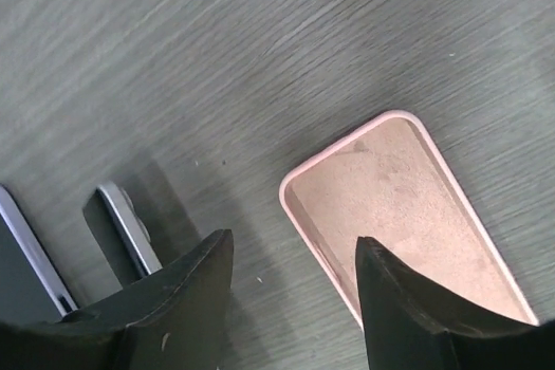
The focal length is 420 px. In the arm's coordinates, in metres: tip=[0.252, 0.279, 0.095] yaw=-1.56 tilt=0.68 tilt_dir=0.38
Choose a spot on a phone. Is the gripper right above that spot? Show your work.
Phone: at (11, 283)
Spot straight below the gripper: (336, 199)
Offset right in the picture ≈ -0.220 m
Offset up in the picture ≈ -0.074 m
Picture right, in the arm's axes = (cos(yaw), sin(yaw)) = (cos(-1.56), sin(-1.56)) = (0.011, -1.000)
Picture up, in the arm's axes = (-sin(yaw), cos(yaw)) = (1.000, 0.011)
Move = offset right * picture right + offset up * picture up = -0.220 * (0.011, -1.000) + (-0.074) * (1.000, 0.011) = (-0.076, 0.219) m
New position = tip + move = (0.252, 0.279) + (-0.076, 0.219) = (0.176, 0.498) m
Distance to move = sqrt((-0.076)^2 + 0.219^2) = 0.232 m
Lined up (within 0.02 m)? 0.232 >= 0.02, so no
